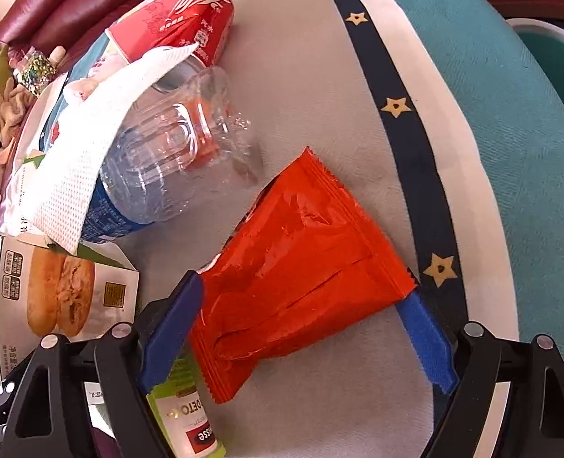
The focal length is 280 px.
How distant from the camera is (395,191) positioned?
12.7 cm

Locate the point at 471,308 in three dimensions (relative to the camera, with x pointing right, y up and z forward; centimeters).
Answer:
(8.6, -3.9, 10.3)

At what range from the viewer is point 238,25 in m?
0.205

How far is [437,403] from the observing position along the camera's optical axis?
0.098 meters

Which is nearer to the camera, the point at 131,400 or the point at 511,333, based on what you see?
the point at 131,400

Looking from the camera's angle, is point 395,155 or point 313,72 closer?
point 395,155

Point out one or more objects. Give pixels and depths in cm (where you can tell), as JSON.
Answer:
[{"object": "striped tablecloth", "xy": [393, 57], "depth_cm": 14.2}, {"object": "bottle", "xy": [174, 162]}]

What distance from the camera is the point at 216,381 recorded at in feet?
0.368

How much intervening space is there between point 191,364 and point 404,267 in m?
0.124

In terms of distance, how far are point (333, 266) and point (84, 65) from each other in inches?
21.92

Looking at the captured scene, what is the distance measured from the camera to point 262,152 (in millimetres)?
160

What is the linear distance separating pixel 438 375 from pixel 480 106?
139mm

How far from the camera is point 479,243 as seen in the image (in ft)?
0.352

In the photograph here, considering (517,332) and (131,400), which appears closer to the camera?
(131,400)

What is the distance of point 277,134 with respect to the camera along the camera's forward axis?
0.522 ft

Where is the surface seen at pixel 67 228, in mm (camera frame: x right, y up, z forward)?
(-96, -3, 99)

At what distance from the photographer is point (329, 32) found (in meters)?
0.165

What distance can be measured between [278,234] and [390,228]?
0.172 ft
